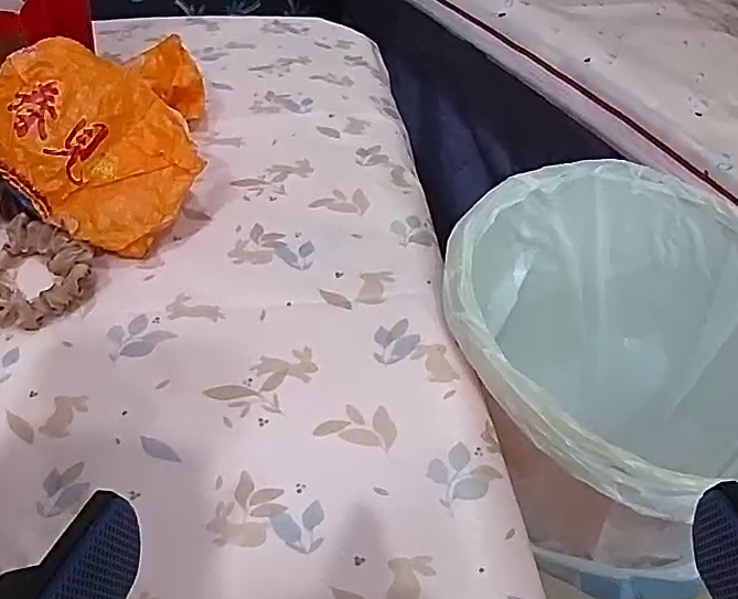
Is pixel x=310, y=538 further back in the scene than pixel x=6, y=295?
=> No
delta depth pixel x=513, y=159 vs pixel x=157, y=538? Tell me briefly.
=> Estimated 22.1 inches.
Estimate the camera's range to pixel x=680, y=9. Tell me briefly.
=> Roughly 27.1 inches from the viewpoint.
Camera-to-pixel x=377, y=441 range? Tell me briefly.
=> Around 11.2 inches.
i need the depth for pixel x=24, y=478
Answer in a sentence.
=> The depth is 10.0 inches.
Any idea how far pixel x=310, y=538 is from pixel x=6, y=295? Tell me briefly.
=> 7.6 inches
Any idea how far pixel x=157, y=538 is from pixel x=680, y=9? Answer in a sentence.
=> I'd say 29.9 inches.
Judging from the image, how far is pixel x=377, y=441 from pixel x=513, y=159? Tell me briefly.
=> approx 23.3 inches
